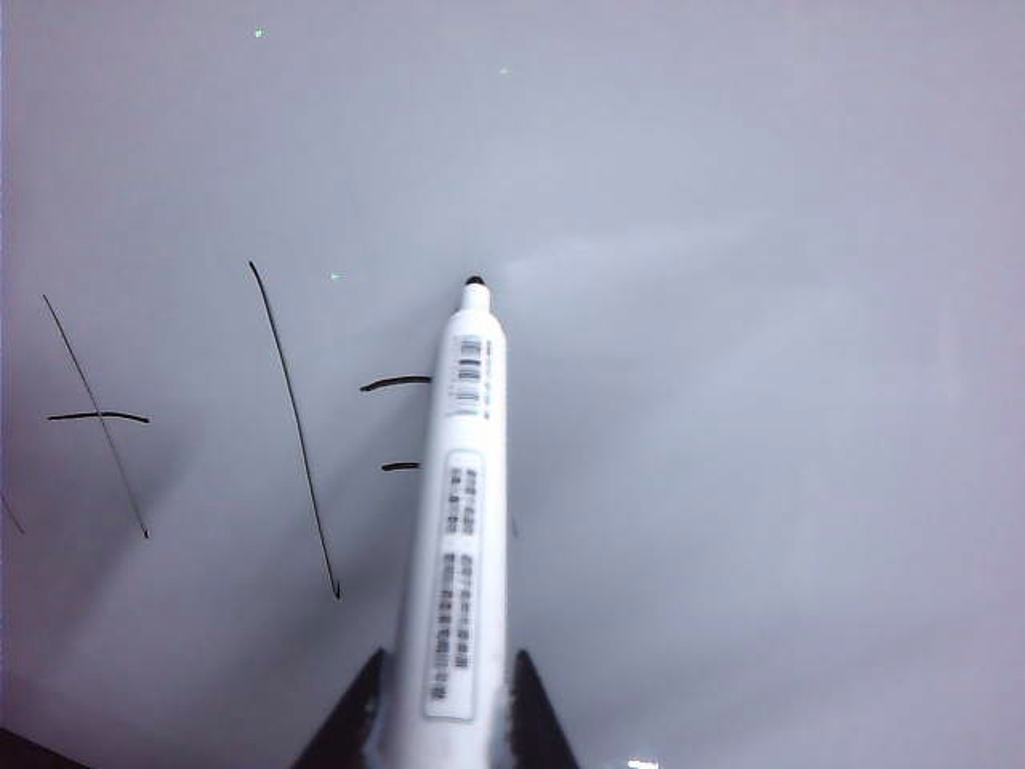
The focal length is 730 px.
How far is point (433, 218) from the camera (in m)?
0.176
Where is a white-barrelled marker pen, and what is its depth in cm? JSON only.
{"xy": [460, 513], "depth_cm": 10.8}
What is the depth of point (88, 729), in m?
0.451
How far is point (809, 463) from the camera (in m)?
0.166
